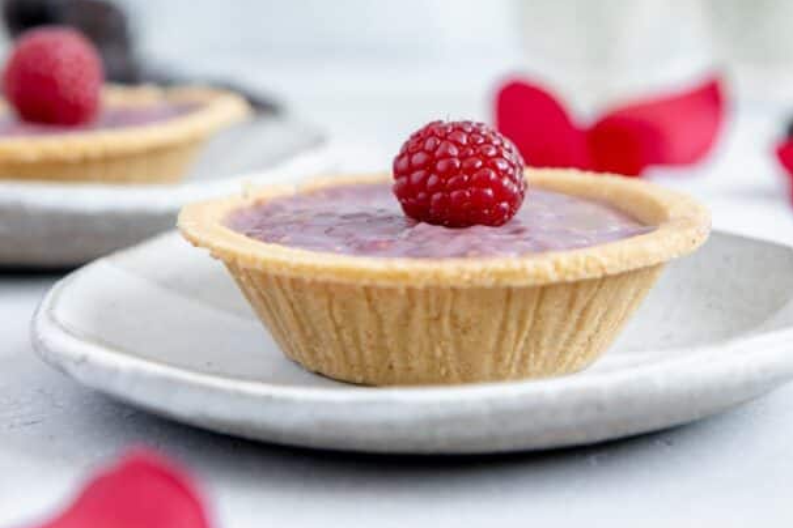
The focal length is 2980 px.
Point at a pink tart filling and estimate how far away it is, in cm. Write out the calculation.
Pixel: (424, 241)
Edges: (227, 224), (649, 228)
Apparent size = √((649 - 227)² + (228 - 224)²) = 422 px
True size ≈ 6.5 cm
Distance from the camera = focal length × true size / apparent size = 2980 × 6.5 / 422 = 45.9 cm
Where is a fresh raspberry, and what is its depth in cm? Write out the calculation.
Pixel: (458, 175)
Edges: (393, 167), (525, 184)
Apparent size = √((525 - 393)² + (184 - 167)²) = 133 px
True size ≈ 2.0 cm
Distance from the camera = focal length × true size / apparent size = 2980 × 2.0 / 133 = 44.8 cm
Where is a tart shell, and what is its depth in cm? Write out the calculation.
Pixel: (453, 290)
Edges: (253, 303), (707, 234)
Apparent size = √((707 - 253)² + (303 - 234)²) = 459 px
True size ≈ 6.8 cm
Distance from the camera = focal length × true size / apparent size = 2980 × 6.8 / 459 = 44.1 cm
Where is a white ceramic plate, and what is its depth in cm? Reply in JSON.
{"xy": [262, 392], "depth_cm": 40.5}
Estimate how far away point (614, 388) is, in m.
0.401
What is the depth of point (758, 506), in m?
0.409
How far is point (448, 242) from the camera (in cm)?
44.0
